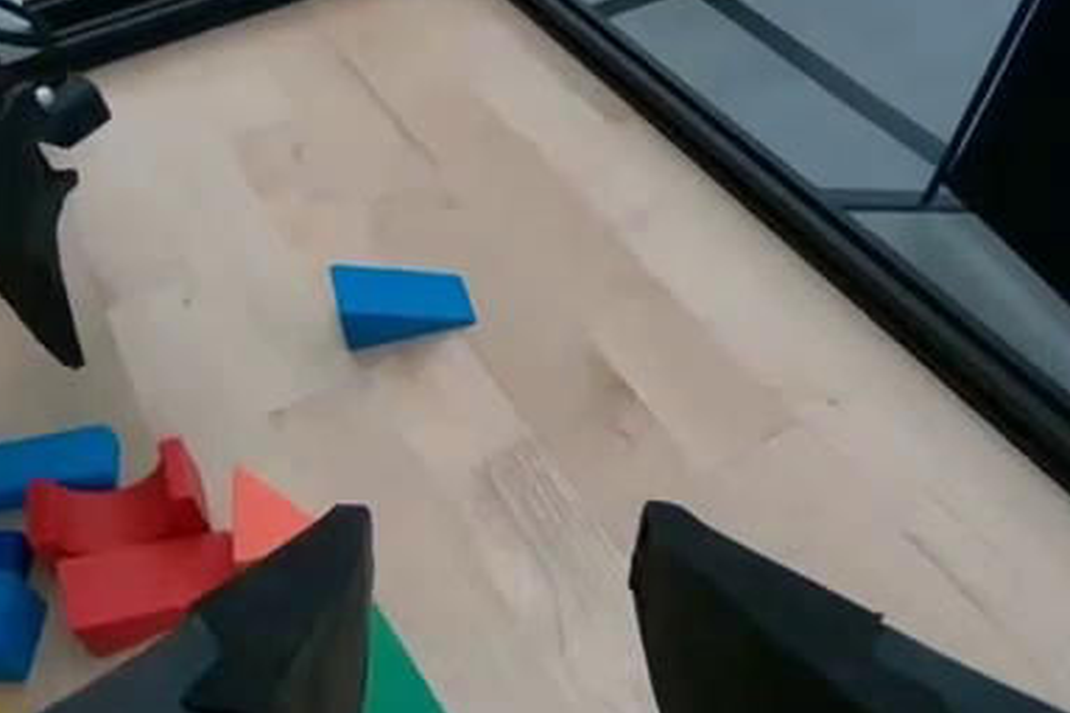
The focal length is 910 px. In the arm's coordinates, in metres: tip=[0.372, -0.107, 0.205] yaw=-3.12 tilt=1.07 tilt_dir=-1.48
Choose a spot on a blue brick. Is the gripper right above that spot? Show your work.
Blue brick: at (23, 465)
Going straight down, the gripper lands: below the image
Gap right in the image ≈ -0.195 m
Gap up in the image ≈ 0.149 m
Image right, in the arm's axes = (cos(yaw), sin(yaw)) = (cos(-3.12), sin(-3.12)) = (-1.000, -0.022)
Image up, in the arm's axes = (-sin(yaw), cos(yaw)) = (0.022, -1.000)
Move = gap right · image right + gap up · image up = -0.195 · (-1.000, -0.022) + 0.149 · (0.022, -1.000) = (0.198, -0.145) m
New position = tip + move = (0.372, -0.107) + (0.198, -0.145) = (0.570, -0.252) m
Distance to move = √(0.198² + (-0.145)²) = 0.245 m
Lined up (within 0.02 m)? 0.245 ≥ 0.02, so no
